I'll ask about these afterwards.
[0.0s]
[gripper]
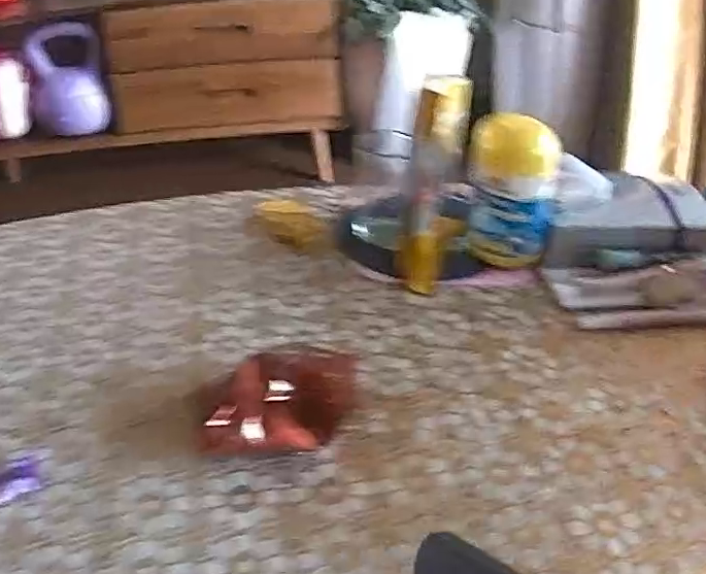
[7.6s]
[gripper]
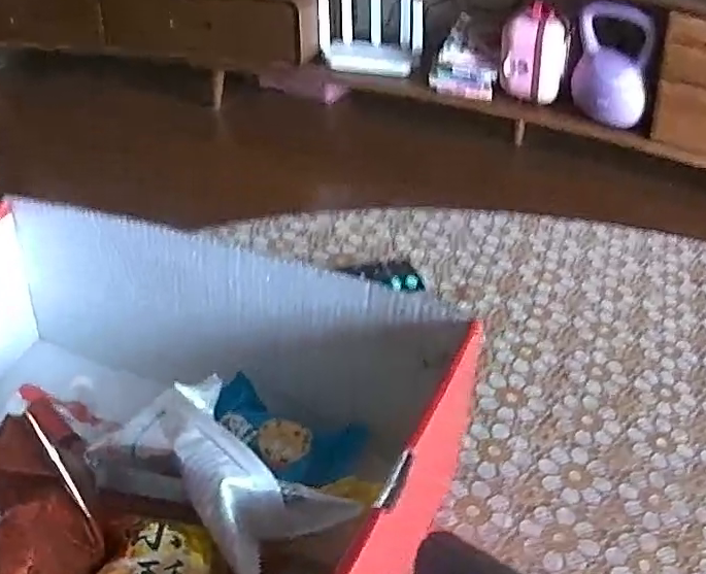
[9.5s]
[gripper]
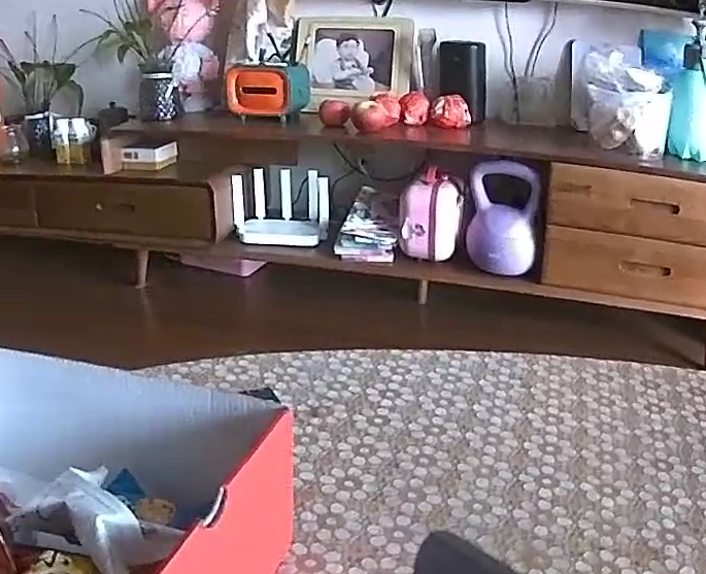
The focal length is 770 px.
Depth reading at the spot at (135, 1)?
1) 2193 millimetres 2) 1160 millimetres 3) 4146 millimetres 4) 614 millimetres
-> 1) 2193 millimetres
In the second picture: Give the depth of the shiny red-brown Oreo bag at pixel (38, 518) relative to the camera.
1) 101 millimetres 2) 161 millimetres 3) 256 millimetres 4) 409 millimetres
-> 3) 256 millimetres
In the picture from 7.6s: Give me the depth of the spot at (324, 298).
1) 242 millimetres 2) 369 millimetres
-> 2) 369 millimetres
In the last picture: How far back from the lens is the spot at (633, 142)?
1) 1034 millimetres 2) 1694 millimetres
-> 2) 1694 millimetres
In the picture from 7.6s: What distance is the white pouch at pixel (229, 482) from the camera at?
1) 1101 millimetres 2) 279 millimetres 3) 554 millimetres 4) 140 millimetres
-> 2) 279 millimetres
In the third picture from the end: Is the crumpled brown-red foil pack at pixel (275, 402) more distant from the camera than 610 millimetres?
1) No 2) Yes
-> 1) No
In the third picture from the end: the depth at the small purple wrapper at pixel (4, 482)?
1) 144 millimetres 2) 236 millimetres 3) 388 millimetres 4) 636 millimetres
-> 3) 388 millimetres
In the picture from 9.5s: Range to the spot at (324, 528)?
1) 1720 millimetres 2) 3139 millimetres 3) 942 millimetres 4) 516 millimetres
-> 4) 516 millimetres
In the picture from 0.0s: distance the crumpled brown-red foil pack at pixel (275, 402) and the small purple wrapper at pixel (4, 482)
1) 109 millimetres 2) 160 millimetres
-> 2) 160 millimetres
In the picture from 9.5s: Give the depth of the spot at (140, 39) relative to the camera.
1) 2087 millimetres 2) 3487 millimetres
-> 1) 2087 millimetres
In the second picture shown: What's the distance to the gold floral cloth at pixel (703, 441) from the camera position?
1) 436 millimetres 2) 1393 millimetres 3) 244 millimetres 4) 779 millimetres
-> 1) 436 millimetres
